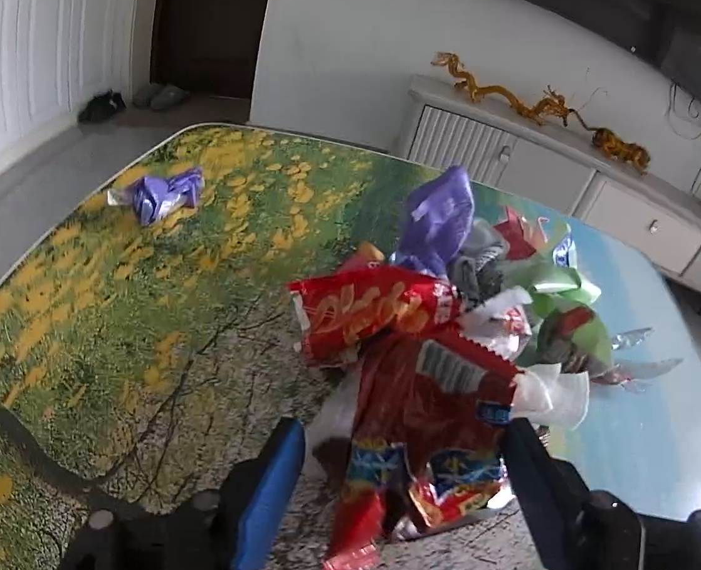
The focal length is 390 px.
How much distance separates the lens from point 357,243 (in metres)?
0.276

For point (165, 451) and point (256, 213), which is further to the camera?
point (256, 213)

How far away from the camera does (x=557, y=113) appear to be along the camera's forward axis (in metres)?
1.083

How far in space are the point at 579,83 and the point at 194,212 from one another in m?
1.381

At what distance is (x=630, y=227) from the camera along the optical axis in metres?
1.098

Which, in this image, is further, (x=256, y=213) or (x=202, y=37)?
(x=202, y=37)

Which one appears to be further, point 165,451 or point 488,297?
point 488,297

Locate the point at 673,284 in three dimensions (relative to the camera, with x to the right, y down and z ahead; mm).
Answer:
(1496, -45, 1341)

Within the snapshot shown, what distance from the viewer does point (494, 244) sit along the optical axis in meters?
0.217

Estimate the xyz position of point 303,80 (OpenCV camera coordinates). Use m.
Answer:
(-0.196, -0.768, 1.301)

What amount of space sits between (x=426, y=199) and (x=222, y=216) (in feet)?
0.524

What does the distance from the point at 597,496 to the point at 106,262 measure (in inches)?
11.06

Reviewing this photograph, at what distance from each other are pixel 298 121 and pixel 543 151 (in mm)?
912

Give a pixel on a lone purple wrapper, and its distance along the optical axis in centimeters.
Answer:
(160, 199), 24.1 centimeters

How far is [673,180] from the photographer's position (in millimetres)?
1178

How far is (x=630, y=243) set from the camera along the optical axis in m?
1.133

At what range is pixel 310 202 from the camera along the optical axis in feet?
1.012

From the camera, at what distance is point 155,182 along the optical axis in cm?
23.6
